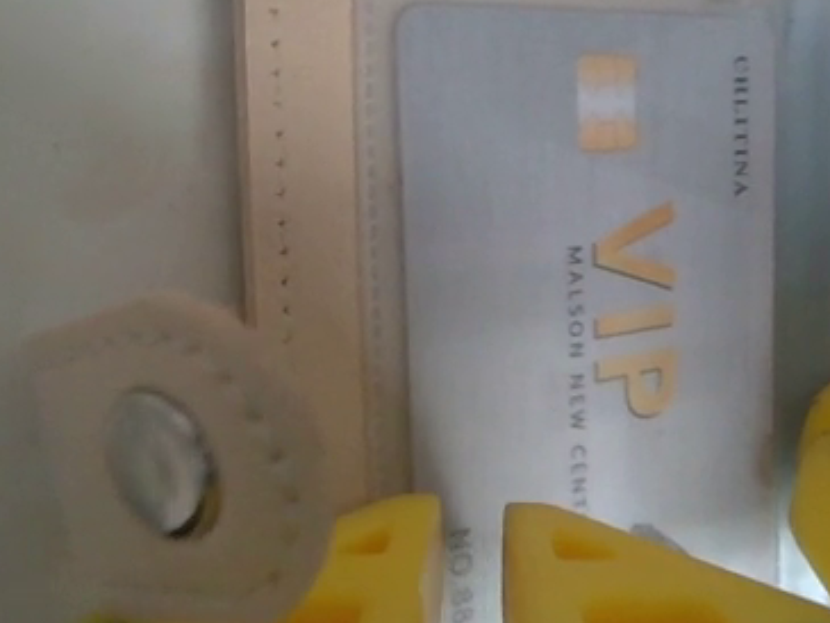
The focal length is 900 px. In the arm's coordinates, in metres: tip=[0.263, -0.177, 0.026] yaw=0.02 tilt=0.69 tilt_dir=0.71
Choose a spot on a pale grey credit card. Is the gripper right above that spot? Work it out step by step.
Pale grey credit card: at (590, 151)
Spot straight below the gripper: (445, 524)
Gap right in the picture ~ 0.018 m
Gap up in the picture ~ 0.042 m
Picture right, in the arm's axes = (cos(yaw), sin(yaw)) = (cos(0.02), sin(0.02)) = (1.000, 0.020)
Picture up, in the arm's axes = (-sin(yaw), cos(yaw)) = (-0.020, 1.000)
Move = gap right * picture right + gap up * picture up = 0.018 * (1.000, 0.020) + 0.042 * (-0.020, 1.000) = (0.017, 0.042) m
Target = tip + move = (0.263, -0.177) + (0.017, 0.042) = (0.280, -0.135) m
Length of the move = sqrt(0.017**2 + 0.042**2) = 0.045 m
Lined up (within 0.02 m)? 0.045 >= 0.02, so no
